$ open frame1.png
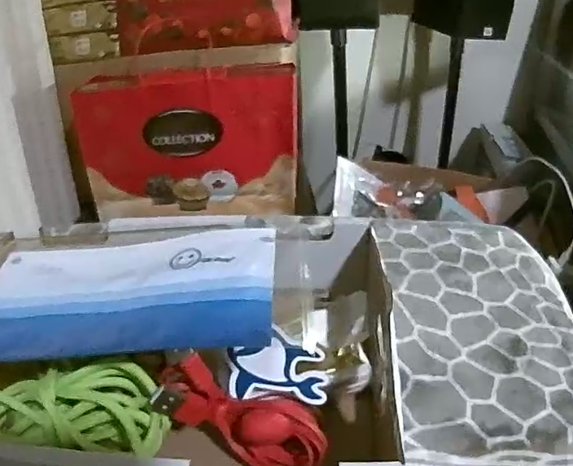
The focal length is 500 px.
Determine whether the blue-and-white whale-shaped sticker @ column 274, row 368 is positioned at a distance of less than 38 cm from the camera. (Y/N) Y
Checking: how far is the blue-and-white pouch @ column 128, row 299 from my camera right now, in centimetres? 24.5
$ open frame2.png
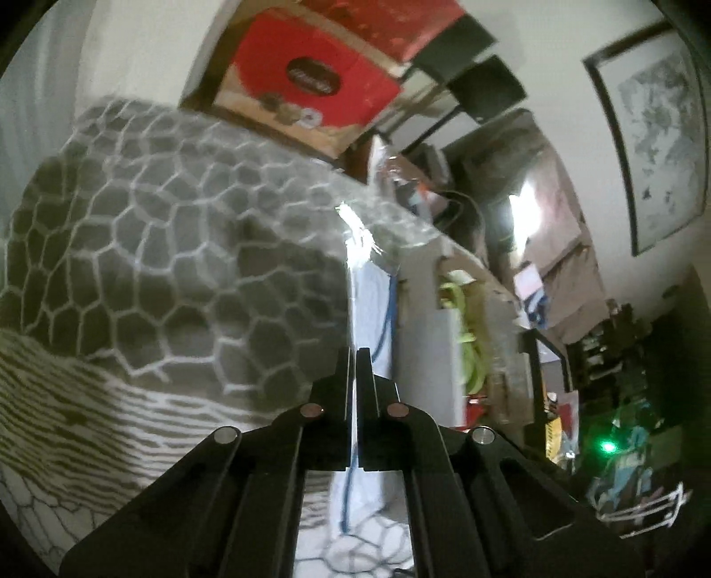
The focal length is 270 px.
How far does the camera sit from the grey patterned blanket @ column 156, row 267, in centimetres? 14.2
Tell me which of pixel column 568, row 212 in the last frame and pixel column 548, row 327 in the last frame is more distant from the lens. pixel column 548, row 327 in the last frame
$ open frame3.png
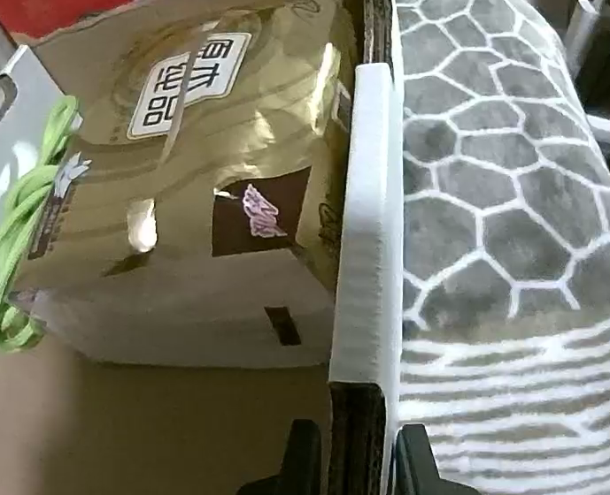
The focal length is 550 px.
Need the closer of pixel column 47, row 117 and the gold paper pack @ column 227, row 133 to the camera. gold paper pack @ column 227, row 133
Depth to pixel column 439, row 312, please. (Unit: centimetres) 16.6
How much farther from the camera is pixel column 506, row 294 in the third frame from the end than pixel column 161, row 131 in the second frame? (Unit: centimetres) 18.4
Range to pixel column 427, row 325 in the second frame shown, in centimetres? 22.2
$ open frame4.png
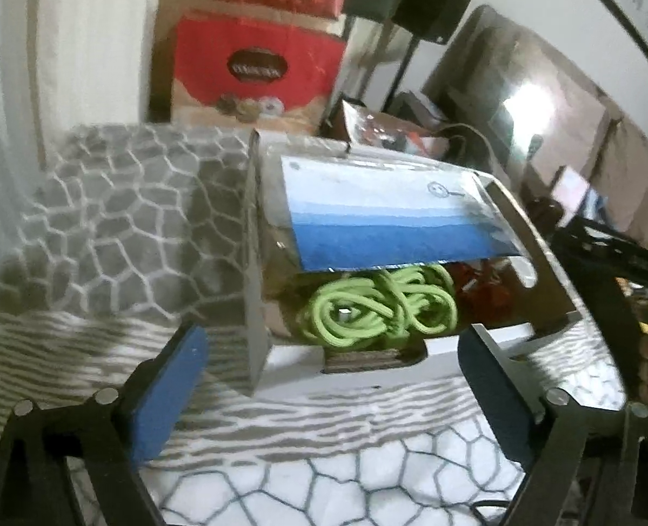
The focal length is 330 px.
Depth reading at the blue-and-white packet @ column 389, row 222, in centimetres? 21.3
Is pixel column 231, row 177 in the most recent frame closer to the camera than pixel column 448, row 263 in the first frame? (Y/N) Y
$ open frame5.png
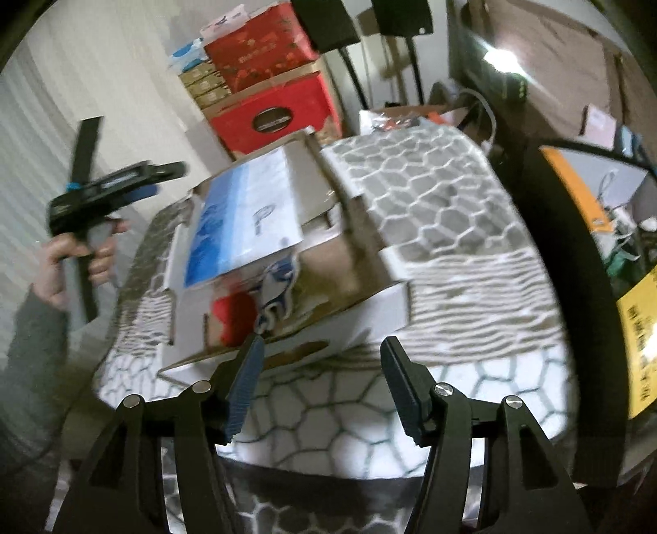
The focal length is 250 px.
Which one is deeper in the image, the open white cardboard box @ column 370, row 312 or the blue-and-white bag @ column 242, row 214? blue-and-white bag
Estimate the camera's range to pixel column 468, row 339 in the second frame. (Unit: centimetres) 24.2
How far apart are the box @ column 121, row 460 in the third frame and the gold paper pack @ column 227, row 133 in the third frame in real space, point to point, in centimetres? 10.7
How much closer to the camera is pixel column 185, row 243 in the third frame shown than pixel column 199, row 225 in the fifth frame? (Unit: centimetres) 9.2
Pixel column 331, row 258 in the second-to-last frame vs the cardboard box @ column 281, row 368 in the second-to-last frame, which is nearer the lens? cardboard box @ column 281, row 368 in the second-to-last frame
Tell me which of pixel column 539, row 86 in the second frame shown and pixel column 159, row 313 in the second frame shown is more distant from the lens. pixel column 539, row 86 in the second frame shown
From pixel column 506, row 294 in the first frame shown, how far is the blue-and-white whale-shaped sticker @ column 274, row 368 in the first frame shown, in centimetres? 20.1
